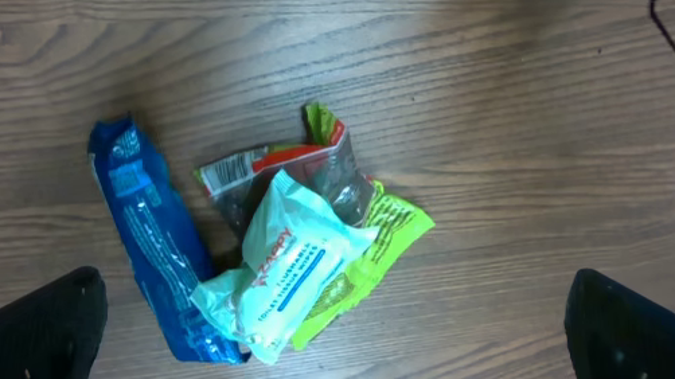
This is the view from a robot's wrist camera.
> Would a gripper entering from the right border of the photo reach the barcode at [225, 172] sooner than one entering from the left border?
no
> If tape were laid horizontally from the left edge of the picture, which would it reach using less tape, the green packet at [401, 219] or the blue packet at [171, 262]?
the blue packet
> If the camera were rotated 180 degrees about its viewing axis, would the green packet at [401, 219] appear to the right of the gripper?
no
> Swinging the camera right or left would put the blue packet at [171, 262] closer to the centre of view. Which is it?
left
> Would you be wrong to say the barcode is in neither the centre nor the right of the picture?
no
